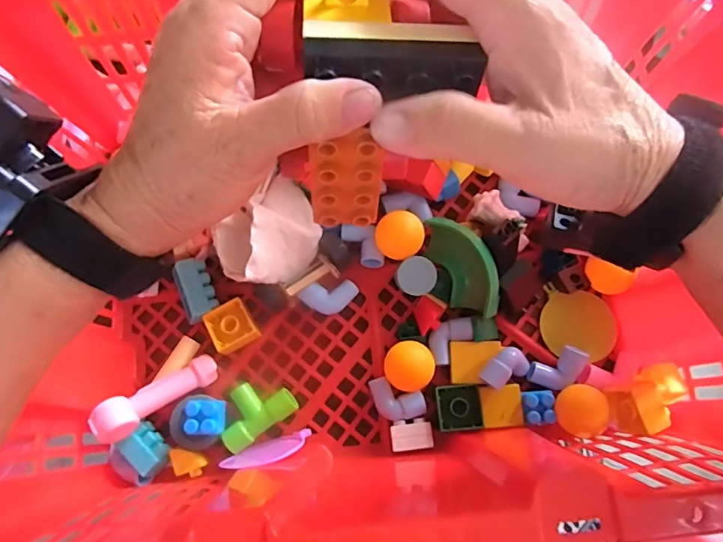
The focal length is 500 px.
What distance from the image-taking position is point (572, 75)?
0.546ft

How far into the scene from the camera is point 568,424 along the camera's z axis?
0.352 metres

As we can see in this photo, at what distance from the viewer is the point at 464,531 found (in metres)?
0.218

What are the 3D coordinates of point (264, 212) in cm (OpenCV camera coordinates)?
(-6.8, -4.1, 35.6)

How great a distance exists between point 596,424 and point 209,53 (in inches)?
12.89

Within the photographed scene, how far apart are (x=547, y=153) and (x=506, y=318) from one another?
0.810 feet

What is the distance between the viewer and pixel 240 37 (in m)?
0.179

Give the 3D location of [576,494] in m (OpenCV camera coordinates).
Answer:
(0.096, 0.100, 0.220)

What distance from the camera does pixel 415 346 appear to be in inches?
14.53

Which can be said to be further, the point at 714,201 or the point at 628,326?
the point at 628,326

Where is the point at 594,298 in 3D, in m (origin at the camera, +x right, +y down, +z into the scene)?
(0.185, 0.022, 0.393)

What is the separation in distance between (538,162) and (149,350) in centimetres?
33.8

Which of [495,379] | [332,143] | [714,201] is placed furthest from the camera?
[495,379]

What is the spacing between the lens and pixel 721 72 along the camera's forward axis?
0.287 m

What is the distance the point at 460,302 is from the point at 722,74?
0.211m

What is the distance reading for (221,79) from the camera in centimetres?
18.1

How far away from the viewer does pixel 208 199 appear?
194 millimetres

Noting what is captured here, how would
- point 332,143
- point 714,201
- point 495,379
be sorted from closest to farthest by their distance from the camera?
point 714,201 → point 332,143 → point 495,379

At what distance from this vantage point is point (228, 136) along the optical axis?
0.589 ft

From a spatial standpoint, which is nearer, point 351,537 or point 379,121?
point 379,121

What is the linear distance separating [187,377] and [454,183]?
0.834 feet

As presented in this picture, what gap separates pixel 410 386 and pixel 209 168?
0.783ft
